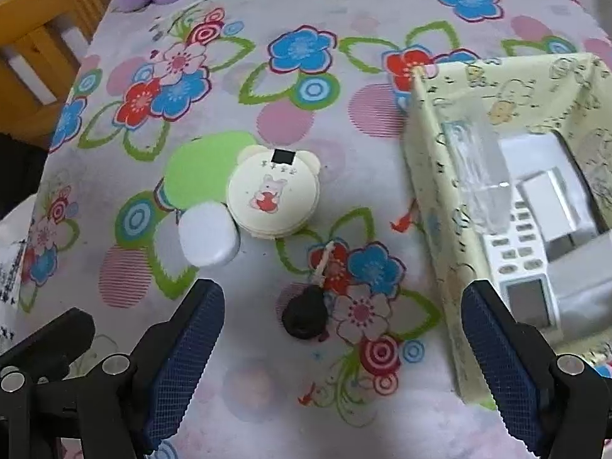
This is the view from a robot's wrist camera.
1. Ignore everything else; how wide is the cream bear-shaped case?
Roughly 7.3 cm
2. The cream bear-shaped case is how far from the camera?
Roughly 29.8 cm
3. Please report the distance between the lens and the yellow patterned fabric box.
Roughly 26.3 cm
